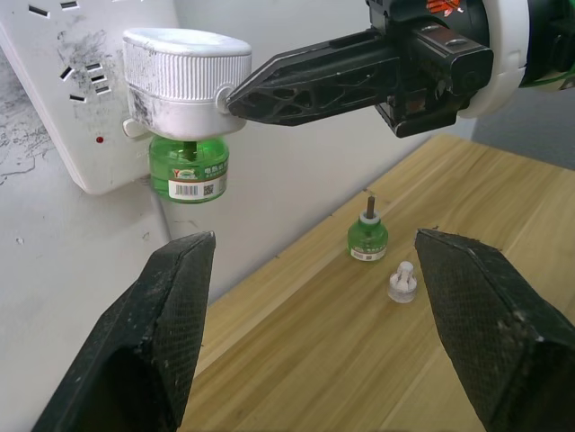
- Report the point-to-point distance between the surface at (349, 391) and the green bottle near (187, 167).
- approximately 21.9 cm
- Does the camera see the green bottle near (187, 167) from a shorter distance than the surface at (478, 288)?
- no
- distance camera the surface at (253, 313)
- approximately 35.3 cm
- I need to know: is the bare wick stem near (370, 207) nearer the camera than the surface at (503, 409) is?
- no
- What is the depth value of the surface at (281, 291)?
- approximately 37.1 cm
- Judging by depth only, is the surface at (91, 95) nearer to the viewer than the surface at (349, 391)?
- yes
- Say the depth of the surface at (465, 249).
- approximately 7.7 cm
